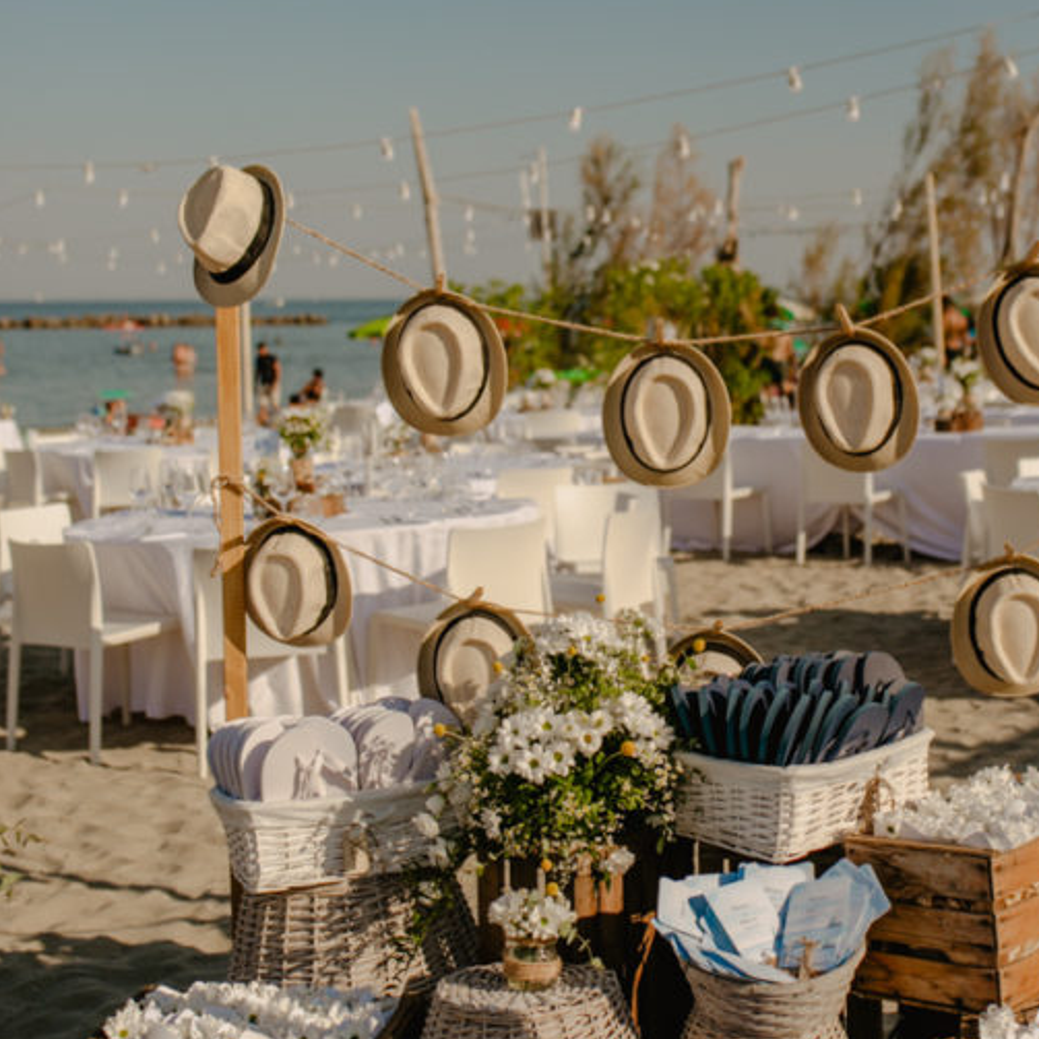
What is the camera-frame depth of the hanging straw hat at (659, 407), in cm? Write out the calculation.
Opposite edges: (666, 343), (666, 489)
Physical span parallel to the image plane ≈ 30.7 cm
Span in the image = 489 - 343 = 146 px
Focal length ≈ 1600 px
Depth = focal length · physical span / span in the image = 1600 · 30.7 / 146 = 336.4 cm
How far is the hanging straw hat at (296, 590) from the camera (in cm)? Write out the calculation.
Opposite edges: (296, 519), (296, 647)
Physical span parallel to the image plane ≈ 27.7 cm
Span in the image = 647 - 519 = 128 px
Depth = focal length · physical span / span in the image = 1600 · 27.7 / 128 = 346.2 cm
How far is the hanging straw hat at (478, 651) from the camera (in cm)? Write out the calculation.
Opposite edges: (496, 605), (430, 699)
Physical span parallel to the image plane ≈ 25.0 cm
Span in the image = √((496 - 430)² + (699 - 605)²) = 115 px
Depth = focal length · physical span / span in the image = 1600 · 25.0 / 115 = 347.8 cm
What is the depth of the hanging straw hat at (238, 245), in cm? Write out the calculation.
Opposite edges: (230, 165), (230, 308)
Physical span parallel to the image plane ≈ 29.4 cm
Span in the image = 308 - 165 = 143 px
Depth = focal length · physical span / span in the image = 1600 · 29.4 / 143 = 329.0 cm
